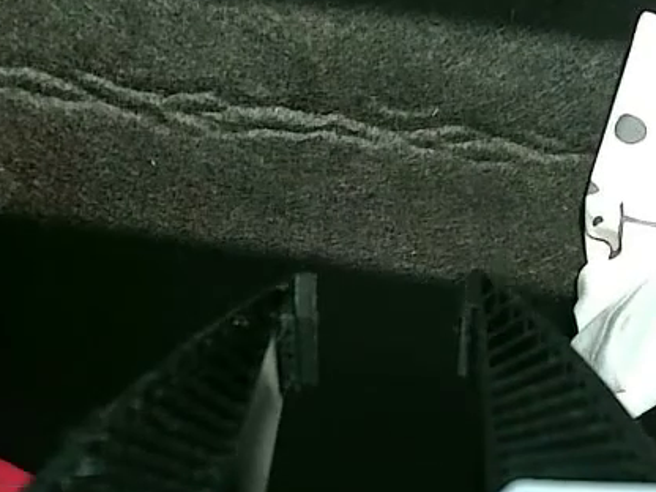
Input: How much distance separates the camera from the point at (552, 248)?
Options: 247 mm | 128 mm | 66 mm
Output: 247 mm
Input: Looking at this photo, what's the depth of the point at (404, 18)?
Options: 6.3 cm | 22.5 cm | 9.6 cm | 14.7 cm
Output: 22.5 cm
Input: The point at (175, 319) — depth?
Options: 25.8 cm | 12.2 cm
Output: 25.8 cm
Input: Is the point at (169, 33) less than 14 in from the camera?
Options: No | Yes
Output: Yes
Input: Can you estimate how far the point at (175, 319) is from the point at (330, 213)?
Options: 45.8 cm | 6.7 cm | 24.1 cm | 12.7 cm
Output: 6.7 cm
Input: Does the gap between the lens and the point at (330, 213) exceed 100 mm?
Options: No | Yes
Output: Yes
